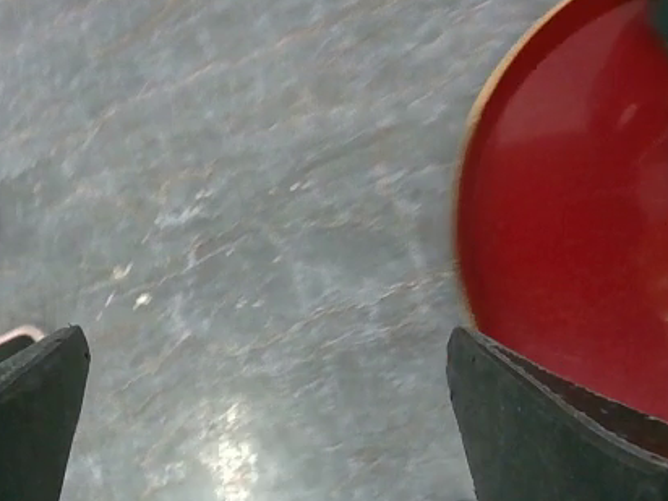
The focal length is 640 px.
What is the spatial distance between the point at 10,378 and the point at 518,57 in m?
0.31

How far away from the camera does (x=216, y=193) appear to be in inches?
15.39

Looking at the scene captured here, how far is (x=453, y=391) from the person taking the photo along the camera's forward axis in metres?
0.15

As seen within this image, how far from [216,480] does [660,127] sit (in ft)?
1.02

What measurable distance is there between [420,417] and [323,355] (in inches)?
2.46

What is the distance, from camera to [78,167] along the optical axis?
1.353ft

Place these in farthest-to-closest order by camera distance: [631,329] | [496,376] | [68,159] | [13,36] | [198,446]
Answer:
[13,36], [68,159], [198,446], [631,329], [496,376]

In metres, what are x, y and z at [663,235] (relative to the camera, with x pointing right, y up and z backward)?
(0.168, 0.007, -0.340)

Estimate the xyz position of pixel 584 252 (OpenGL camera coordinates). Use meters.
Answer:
(0.130, -0.001, -0.345)

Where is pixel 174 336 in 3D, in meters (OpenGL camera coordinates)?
(-0.098, -0.052, -0.380)

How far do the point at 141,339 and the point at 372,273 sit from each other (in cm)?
14.7

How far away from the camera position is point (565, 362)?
336mm

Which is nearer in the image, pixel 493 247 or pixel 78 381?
pixel 78 381

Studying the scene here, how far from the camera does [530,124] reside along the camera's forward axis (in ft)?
1.18

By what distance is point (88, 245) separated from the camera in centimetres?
40.0

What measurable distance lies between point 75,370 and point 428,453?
0.810 ft

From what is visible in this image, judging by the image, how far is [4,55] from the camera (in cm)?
44.0

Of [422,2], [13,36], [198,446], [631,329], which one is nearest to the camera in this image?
[631,329]

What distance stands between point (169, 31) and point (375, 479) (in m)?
0.31

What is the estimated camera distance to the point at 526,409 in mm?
106

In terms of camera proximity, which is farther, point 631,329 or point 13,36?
point 13,36

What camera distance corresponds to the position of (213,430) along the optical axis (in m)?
0.36

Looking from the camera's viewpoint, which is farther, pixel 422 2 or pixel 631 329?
pixel 422 2
